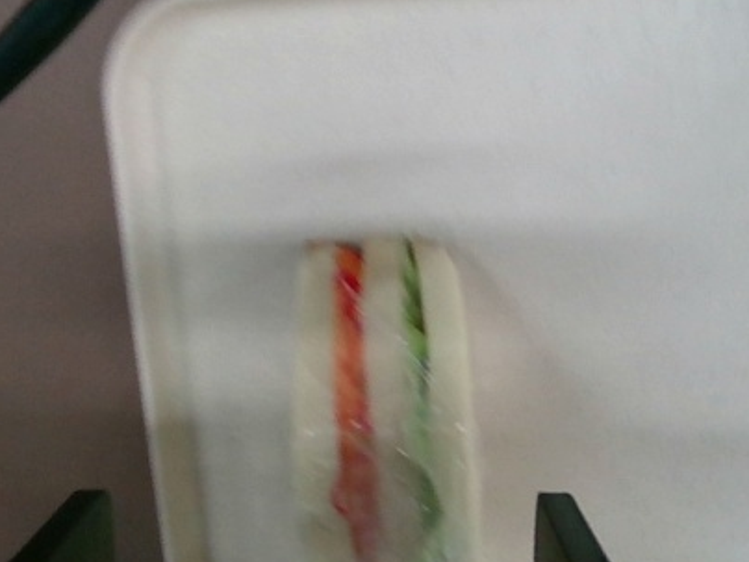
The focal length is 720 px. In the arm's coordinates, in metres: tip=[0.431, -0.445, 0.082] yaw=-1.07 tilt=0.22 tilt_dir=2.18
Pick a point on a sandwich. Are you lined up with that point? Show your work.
Sandwich: pixel (384, 466)
Where the gripper would land: (353, 460)
Error right in the picture ≈ 0.008 m
Error up in the picture ≈ -0.002 m
Picture right, in the arm's axes = (cos(yaw), sin(yaw)) = (cos(-1.07), sin(-1.07)) = (0.480, -0.877)
Picture up, in the arm's axes = (-sin(yaw), cos(yaw)) = (0.877, 0.480)
Move = error right · picture right + error up · picture up = 0.008 · (0.480, -0.877) + (-0.002) · (0.877, 0.480) = (0.002, -0.008) m
New position = tip + move = (0.431, -0.445) + (0.002, -0.008) = (0.433, -0.453) m
Length of the move = √(0.002² + (-0.008)²) = 0.008 m
Lined up (within 0.02 m)? 0.008 < 0.02, so yes
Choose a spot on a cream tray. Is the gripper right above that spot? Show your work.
Cream tray: pixel (712, 190)
Where the gripper would land: (353, 460)
Error right in the picture ≈ 0.094 m
Error up in the picture ≈ 0.065 m
Picture right, in the arm's axes = (cos(yaw), sin(yaw)) = (cos(-1.07), sin(-1.07)) = (0.480, -0.877)
Picture up, in the arm's axes = (-sin(yaw), cos(yaw)) = (0.877, 0.480)
Move = error right · picture right + error up · picture up = 0.094 · (0.480, -0.877) + 0.065 · (0.877, 0.480) = (0.102, -0.051) m
New position = tip + move = (0.431, -0.445) + (0.102, -0.051) = (0.533, -0.496) m
Length of the move = √(0.102² + (-0.051)²) = 0.114 m
Lined up (within 0.02 m)? 0.114 ≥ 0.02, so no
